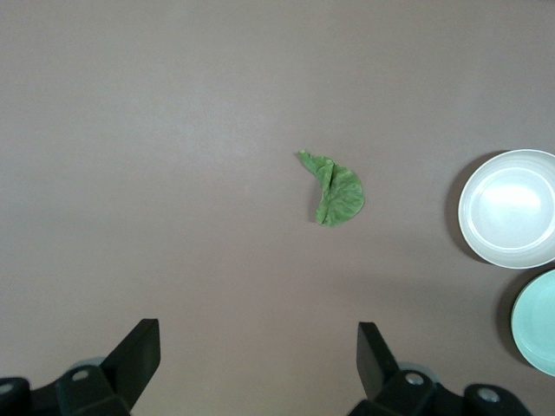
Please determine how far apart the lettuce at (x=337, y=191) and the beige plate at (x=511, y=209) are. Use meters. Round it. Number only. 0.29
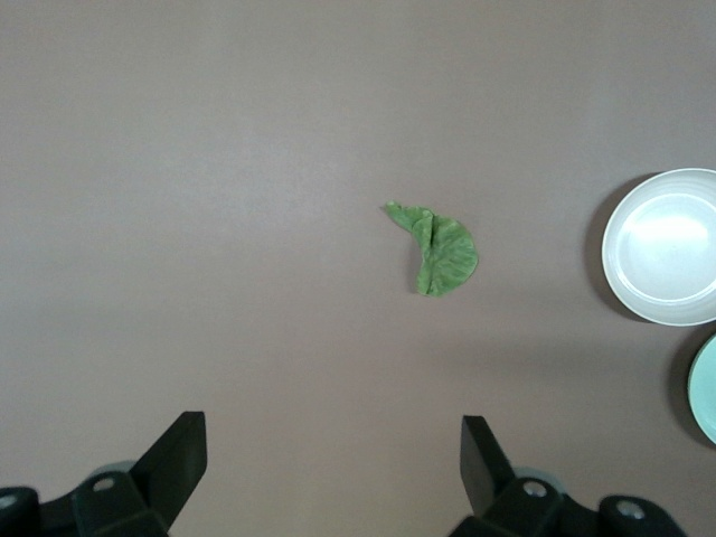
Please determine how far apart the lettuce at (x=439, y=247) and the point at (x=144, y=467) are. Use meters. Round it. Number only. 0.50
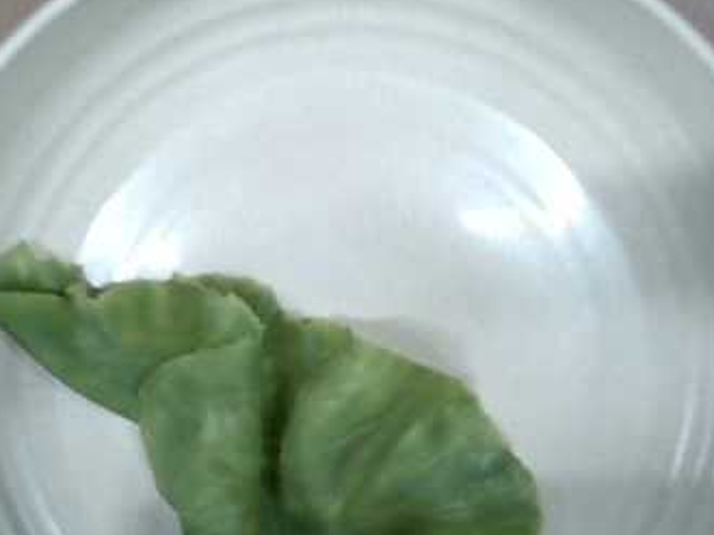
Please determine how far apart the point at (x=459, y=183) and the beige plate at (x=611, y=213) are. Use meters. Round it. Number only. 0.03
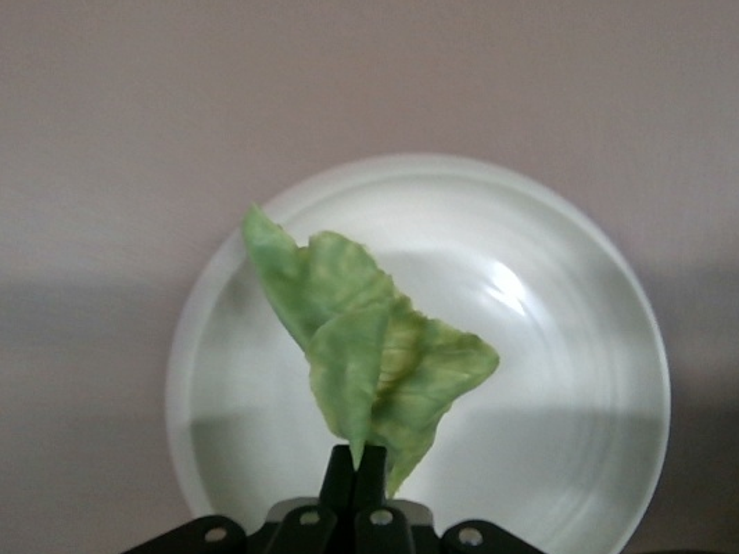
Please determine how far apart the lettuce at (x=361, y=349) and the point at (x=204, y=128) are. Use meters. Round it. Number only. 0.15
